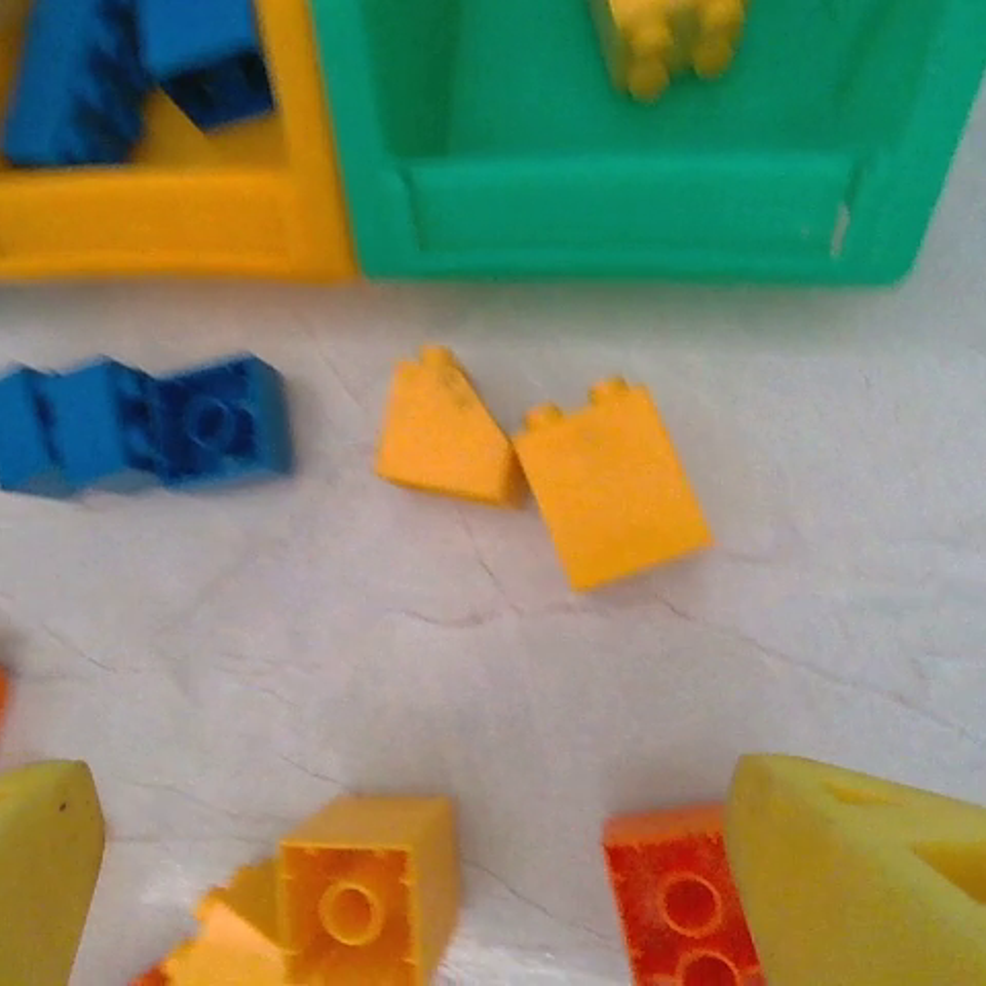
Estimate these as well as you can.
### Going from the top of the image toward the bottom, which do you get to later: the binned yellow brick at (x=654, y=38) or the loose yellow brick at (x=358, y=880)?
the loose yellow brick

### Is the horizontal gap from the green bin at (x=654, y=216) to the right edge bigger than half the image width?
no

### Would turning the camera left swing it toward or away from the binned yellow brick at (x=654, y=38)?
away from

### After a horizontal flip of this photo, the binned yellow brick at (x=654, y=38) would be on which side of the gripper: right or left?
left

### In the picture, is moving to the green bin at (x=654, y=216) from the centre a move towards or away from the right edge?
towards

